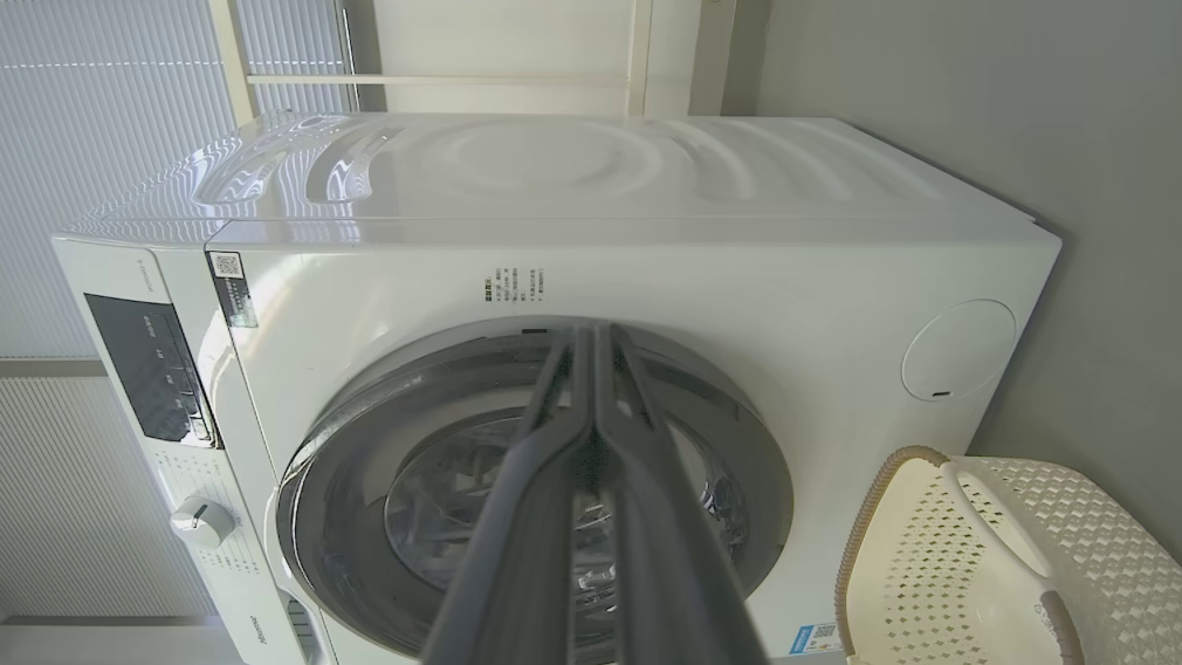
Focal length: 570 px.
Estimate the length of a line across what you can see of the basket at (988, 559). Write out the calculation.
Actual span: about 25.1 cm
Opposite edges: (844, 559), (1172, 559)
Span in pixels = 1172 - 844 = 328 px
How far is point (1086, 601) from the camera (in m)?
0.340
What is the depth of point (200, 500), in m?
0.541
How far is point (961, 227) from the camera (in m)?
0.465
